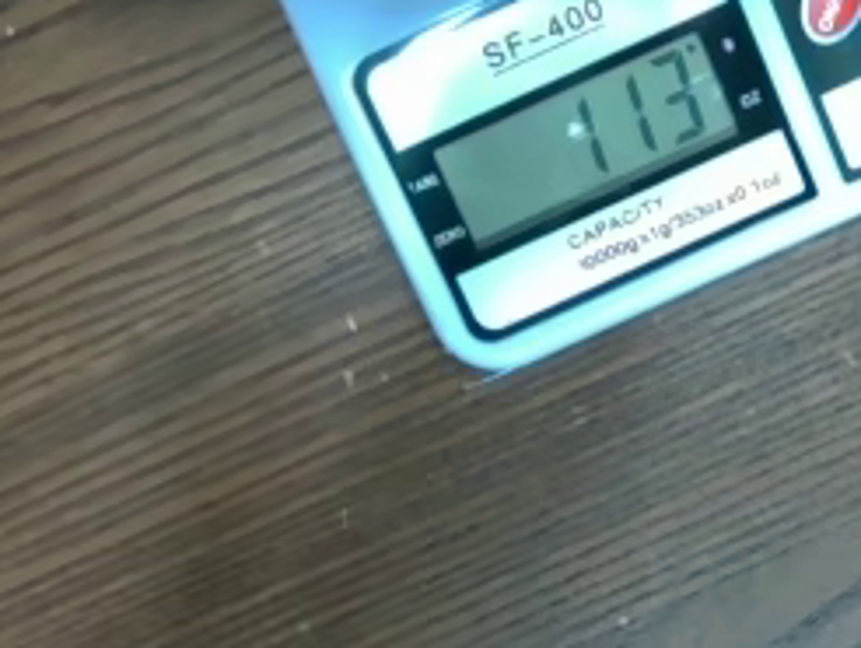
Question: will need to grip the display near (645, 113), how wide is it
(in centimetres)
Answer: About 1.9 centimetres.

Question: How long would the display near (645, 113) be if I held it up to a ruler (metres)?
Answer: About 0.051 metres.

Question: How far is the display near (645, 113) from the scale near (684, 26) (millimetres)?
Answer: About 17 millimetres.

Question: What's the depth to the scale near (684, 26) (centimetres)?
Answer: About 20.3 centimetres.

